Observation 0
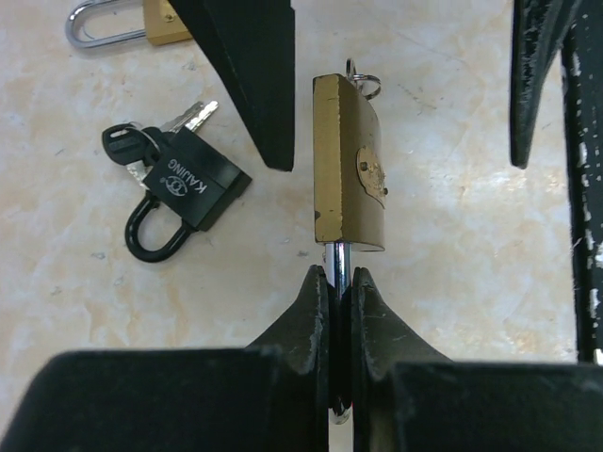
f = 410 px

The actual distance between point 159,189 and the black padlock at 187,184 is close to 2 centimetres.
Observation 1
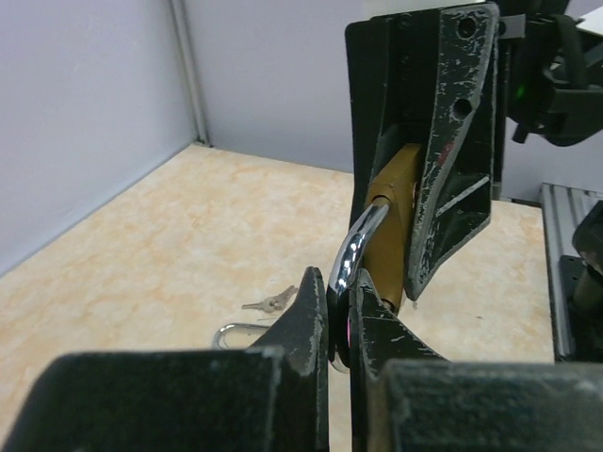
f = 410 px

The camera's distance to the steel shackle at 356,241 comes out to 13 centimetres.
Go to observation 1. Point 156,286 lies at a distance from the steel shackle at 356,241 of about 48 centimetres.
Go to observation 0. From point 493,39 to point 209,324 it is 27 centimetres.
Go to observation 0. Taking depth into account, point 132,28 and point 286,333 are 34 centimetres apart.
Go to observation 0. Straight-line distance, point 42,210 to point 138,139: 9 centimetres.
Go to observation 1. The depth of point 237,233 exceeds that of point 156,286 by 9 centimetres.
